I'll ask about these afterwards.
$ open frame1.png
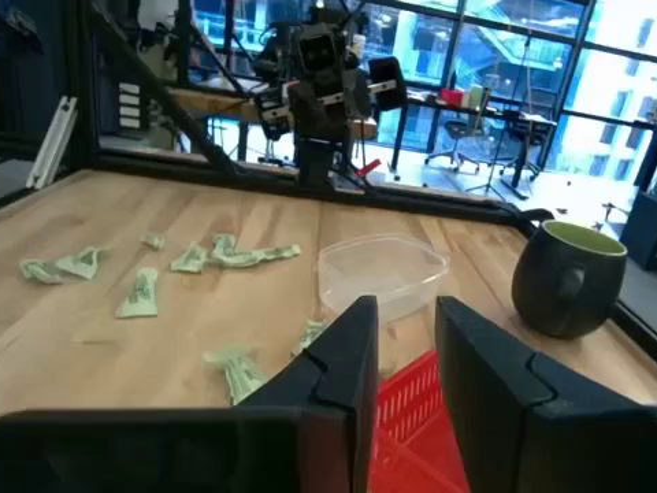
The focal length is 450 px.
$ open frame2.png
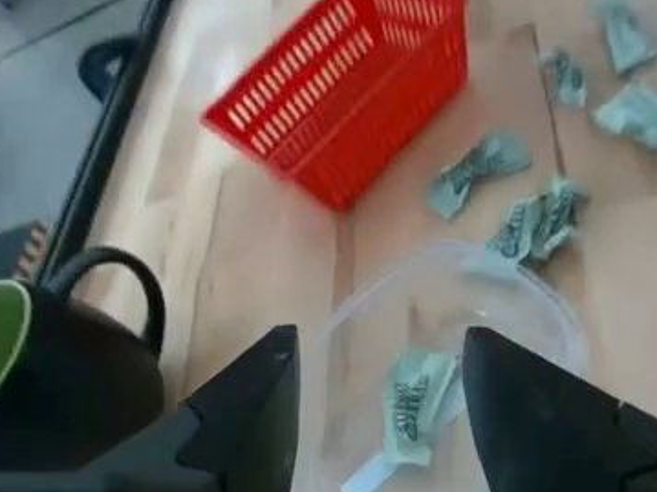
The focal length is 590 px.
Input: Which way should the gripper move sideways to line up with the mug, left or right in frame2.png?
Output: left
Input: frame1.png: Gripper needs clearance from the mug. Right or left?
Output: left
